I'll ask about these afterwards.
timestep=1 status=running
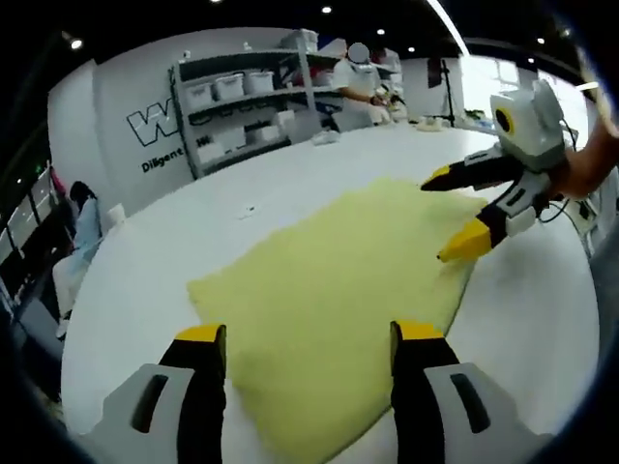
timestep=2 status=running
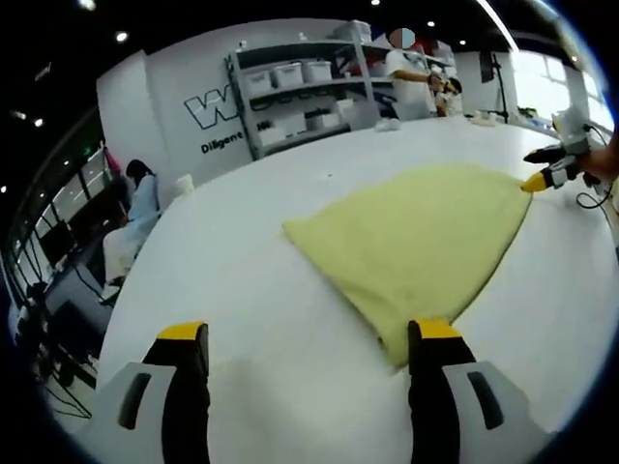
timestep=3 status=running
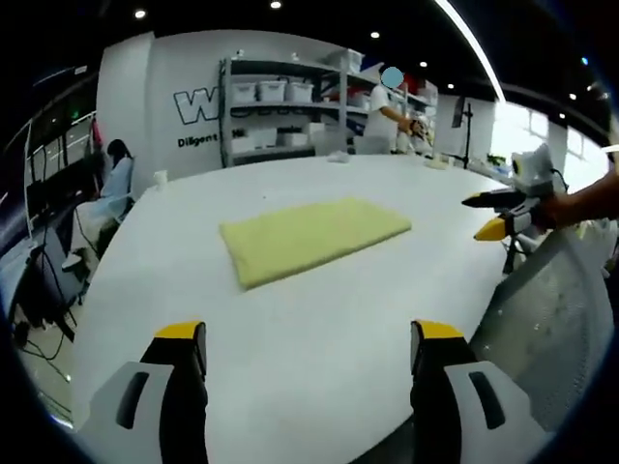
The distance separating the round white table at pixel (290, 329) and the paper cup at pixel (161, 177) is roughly 90.1cm.
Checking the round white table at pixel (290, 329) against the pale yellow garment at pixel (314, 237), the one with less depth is the round white table.
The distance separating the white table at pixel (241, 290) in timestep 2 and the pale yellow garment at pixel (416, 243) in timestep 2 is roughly 17.9cm.
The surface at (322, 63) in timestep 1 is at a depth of 235.9cm.
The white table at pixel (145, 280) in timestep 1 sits 22.9cm from the camera.
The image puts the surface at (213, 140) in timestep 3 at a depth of 224.4cm.
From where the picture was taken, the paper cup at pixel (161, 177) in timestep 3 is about 71.4cm away.
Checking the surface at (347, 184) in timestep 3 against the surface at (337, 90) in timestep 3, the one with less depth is the surface at (347, 184) in timestep 3.
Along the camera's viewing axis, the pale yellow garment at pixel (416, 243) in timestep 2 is 18.1cm out.
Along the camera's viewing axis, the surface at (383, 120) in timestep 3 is 155.8cm out.
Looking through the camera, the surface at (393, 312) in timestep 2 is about 12.5cm away.
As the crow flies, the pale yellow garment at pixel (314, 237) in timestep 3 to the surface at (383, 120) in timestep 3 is 166.1cm.
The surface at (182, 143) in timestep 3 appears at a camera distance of 201.9cm.
